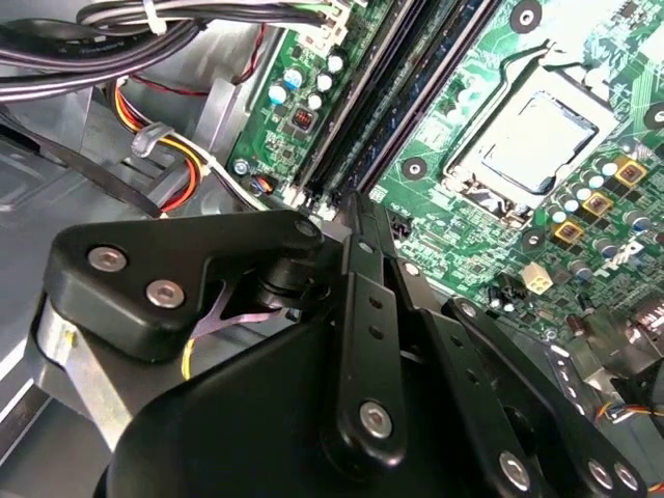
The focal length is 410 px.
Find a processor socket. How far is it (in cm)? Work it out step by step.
Position in the image: (543, 123)
Edge pixels: (487, 104), (567, 177)
Apparent size = sqrt((567 - 487)^2 + (177 - 104)^2) = 108 px
Actual size: about 5.1 cm
Depth = focal length * actual size / apparent size = 410 * 5.1 / 108 = 19.4 cm
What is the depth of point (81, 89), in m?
0.148
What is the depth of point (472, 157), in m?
0.188
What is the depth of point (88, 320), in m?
0.071
